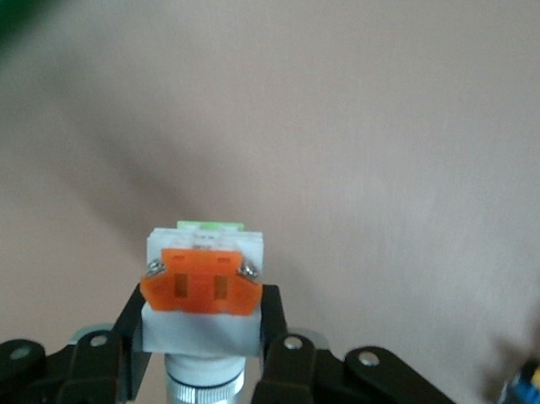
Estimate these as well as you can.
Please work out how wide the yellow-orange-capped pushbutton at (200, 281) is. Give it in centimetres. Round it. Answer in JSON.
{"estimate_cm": 2}
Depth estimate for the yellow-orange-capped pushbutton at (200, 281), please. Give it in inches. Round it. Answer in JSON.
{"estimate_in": 5}
